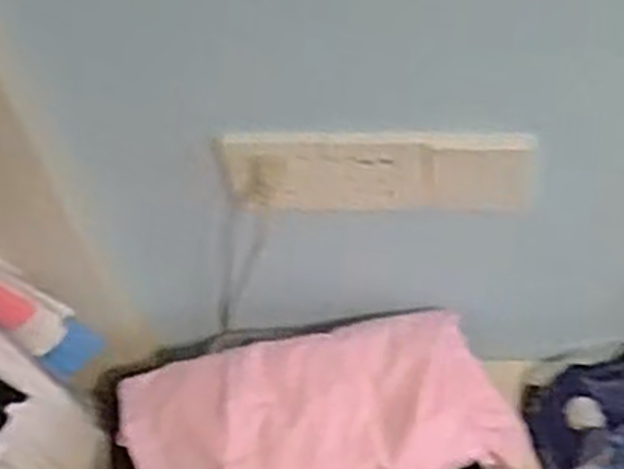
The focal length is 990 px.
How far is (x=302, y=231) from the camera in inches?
42.32

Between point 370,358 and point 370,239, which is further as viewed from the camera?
point 370,239

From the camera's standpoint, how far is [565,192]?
42.27 inches

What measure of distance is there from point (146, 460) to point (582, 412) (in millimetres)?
421

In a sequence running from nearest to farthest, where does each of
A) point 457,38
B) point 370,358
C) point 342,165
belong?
point 342,165 → point 370,358 → point 457,38

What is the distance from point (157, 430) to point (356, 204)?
0.291 metres

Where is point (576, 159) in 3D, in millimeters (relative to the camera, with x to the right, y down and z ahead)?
(287, -82, 1066)

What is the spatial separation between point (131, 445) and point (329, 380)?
19.2 cm

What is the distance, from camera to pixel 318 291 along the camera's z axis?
1.107 metres

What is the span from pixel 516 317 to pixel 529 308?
0.018m

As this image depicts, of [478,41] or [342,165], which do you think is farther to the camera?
[478,41]

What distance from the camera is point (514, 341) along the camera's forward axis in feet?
3.682

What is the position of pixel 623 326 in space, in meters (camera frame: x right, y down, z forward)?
(0.347, 0.102, 1.085)

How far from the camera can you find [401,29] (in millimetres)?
1028

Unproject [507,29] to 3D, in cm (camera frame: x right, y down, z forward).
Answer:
(20.2, -21.2, 102.9)

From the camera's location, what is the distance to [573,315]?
43.34 inches

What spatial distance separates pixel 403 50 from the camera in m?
1.034

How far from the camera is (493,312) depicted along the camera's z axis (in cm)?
112.0

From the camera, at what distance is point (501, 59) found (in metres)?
1.040

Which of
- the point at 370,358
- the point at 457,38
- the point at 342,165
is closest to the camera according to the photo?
the point at 342,165

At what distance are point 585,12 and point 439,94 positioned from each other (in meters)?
0.171

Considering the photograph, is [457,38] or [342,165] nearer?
[342,165]

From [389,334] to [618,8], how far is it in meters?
0.412
